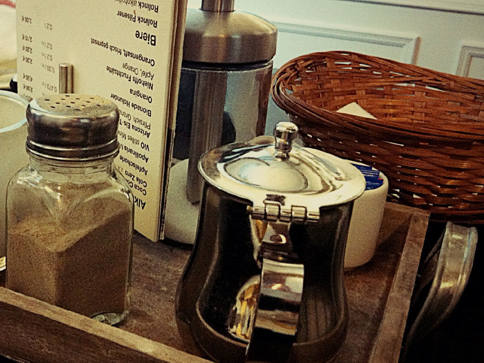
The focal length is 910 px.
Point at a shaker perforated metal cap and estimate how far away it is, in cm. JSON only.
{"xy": [72, 127], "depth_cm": 37.5}
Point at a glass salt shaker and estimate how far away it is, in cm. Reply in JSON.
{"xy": [71, 209], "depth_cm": 39.5}
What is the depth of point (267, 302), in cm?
32.6
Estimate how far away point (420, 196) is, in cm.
51.5
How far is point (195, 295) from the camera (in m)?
0.376
